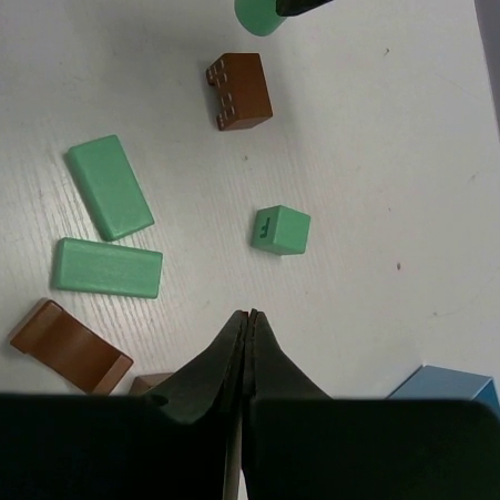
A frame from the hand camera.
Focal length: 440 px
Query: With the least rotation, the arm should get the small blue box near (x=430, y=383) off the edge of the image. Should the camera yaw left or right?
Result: left
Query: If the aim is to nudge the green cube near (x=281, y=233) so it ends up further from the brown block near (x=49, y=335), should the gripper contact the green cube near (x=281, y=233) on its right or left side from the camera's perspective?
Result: left
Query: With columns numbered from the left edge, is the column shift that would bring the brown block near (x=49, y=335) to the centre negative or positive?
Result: positive
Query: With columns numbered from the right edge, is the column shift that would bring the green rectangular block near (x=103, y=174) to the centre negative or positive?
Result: negative
